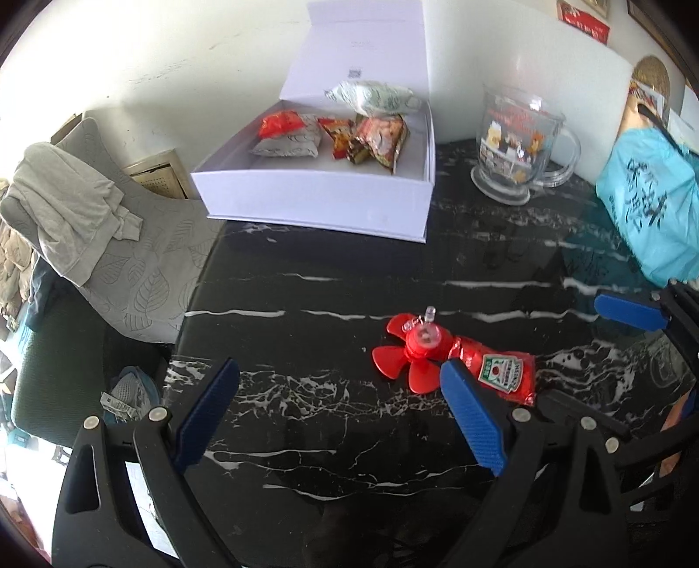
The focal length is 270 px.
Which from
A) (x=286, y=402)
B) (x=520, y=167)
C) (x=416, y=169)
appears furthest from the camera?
(x=416, y=169)

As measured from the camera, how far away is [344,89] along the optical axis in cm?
25.8

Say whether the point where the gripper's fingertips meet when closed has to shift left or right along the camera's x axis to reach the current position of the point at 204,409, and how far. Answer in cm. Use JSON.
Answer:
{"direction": "left", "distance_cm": 4.7}

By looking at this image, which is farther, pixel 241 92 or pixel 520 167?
pixel 241 92

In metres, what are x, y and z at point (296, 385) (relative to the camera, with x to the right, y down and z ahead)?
(-0.029, 0.067, 0.161)

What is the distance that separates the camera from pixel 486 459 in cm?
6.0

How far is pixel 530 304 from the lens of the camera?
0.177 meters

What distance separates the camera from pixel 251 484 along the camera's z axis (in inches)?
4.82

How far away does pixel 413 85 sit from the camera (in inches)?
11.68

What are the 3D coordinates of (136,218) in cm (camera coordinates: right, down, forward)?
(-62.2, -18.7, 62.5)

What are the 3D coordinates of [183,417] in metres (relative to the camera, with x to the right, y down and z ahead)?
(-0.050, 0.043, 0.065)

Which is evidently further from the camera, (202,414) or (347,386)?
(347,386)

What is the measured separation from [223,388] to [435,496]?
133 mm

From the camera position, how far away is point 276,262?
0.222m

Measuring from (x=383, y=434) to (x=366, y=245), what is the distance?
0.484ft

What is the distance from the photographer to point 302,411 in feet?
0.495

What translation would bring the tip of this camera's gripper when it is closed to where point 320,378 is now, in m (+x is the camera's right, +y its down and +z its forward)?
(-0.013, 0.027, 0.033)

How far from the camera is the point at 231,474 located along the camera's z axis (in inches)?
4.96

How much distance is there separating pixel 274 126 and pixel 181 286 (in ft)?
1.582

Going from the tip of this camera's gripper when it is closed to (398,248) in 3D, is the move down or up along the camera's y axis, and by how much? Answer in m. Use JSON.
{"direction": "up", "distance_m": 0.061}

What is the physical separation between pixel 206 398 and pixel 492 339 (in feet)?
0.582

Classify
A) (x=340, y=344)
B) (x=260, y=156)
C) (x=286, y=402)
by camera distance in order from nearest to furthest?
1. (x=286, y=402)
2. (x=340, y=344)
3. (x=260, y=156)

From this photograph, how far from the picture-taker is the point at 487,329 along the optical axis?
171 mm

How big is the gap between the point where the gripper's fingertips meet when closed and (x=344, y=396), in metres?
0.044

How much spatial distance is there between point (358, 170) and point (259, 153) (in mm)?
131

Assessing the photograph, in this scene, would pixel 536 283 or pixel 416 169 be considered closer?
pixel 536 283

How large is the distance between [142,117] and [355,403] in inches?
37.33
